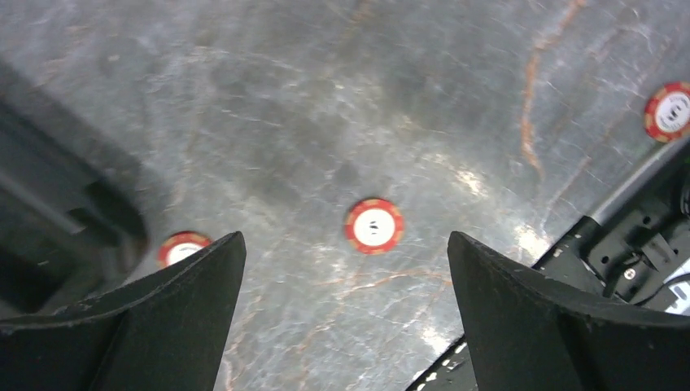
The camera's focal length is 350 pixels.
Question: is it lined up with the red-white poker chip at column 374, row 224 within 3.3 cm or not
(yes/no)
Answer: No

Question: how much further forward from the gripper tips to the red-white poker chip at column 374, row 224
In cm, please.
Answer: The red-white poker chip at column 374, row 224: 5.7 cm.

